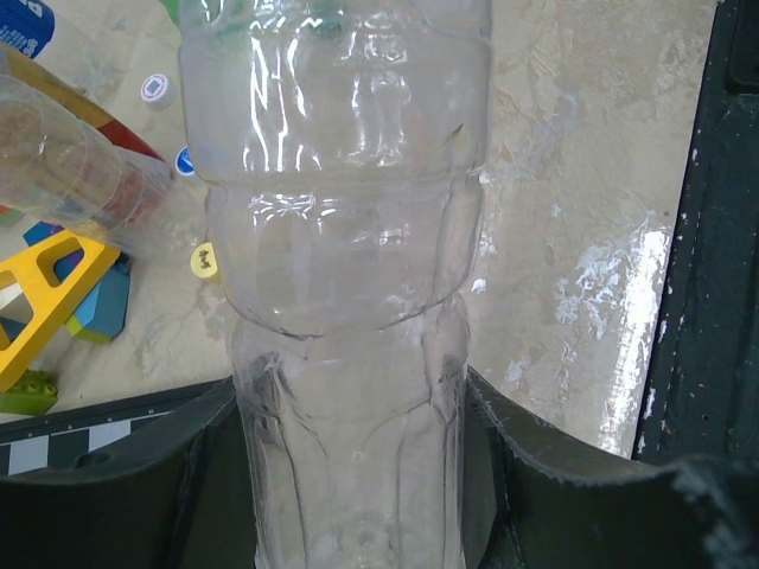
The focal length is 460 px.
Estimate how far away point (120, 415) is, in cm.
32.7
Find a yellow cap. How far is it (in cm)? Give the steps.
Pixel: (204, 266)
Edge pixels: (199, 246), (207, 280)
Size in pixels = √((207 - 199)² + (280 - 246)²) = 35 px
Real size ≈ 2.8 cm
Depth = focal length × real size / size in pixels = 460 × 2.8 / 35 = 36.8 cm
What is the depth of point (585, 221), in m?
0.298
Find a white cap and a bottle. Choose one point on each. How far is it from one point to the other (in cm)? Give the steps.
White cap: at (159, 91), depth ≈ 41.1 cm
Bottle: at (64, 177), depth ≈ 24.9 cm
Gap across the image ≈ 11.9 cm
Depth gap = 41.1 - 24.9 = 16.2 cm
Distance = √(gap across the image² + depth gap²) = √(11.9² + 16.2²) = 20.1 cm
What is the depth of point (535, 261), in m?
0.300
